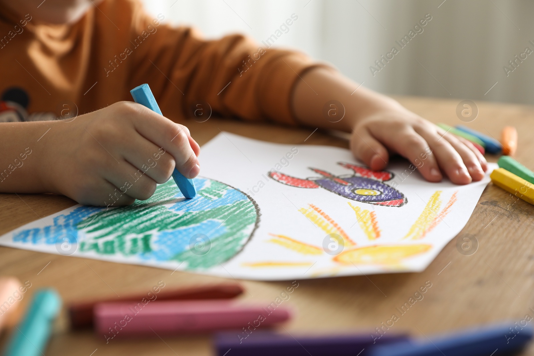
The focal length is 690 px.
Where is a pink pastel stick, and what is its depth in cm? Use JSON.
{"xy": [182, 317], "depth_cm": 25.3}
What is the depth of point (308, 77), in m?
0.518
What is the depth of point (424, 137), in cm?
41.8
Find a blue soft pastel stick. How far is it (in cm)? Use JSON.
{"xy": [151, 104], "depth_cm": 34.9}
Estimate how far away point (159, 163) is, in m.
0.339
